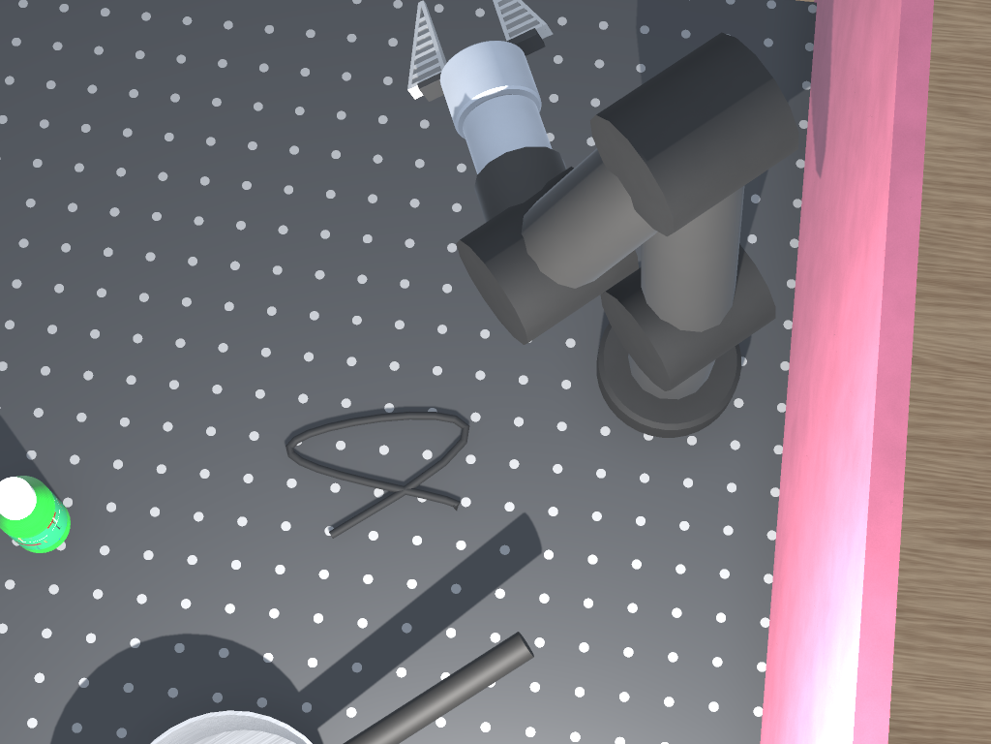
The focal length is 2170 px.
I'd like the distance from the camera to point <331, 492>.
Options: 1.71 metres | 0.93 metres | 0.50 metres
1.71 metres

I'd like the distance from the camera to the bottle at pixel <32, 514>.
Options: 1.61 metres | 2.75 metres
1.61 metres

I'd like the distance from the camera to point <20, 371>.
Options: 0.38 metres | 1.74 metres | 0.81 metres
1.74 metres

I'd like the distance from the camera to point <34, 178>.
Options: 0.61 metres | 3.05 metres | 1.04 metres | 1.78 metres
1.78 metres

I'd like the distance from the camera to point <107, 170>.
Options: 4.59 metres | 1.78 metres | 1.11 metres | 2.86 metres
1.78 metres

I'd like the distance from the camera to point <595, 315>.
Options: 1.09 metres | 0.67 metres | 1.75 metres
1.75 metres

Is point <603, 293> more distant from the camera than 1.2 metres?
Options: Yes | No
Yes

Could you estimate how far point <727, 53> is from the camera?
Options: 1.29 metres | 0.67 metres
1.29 metres

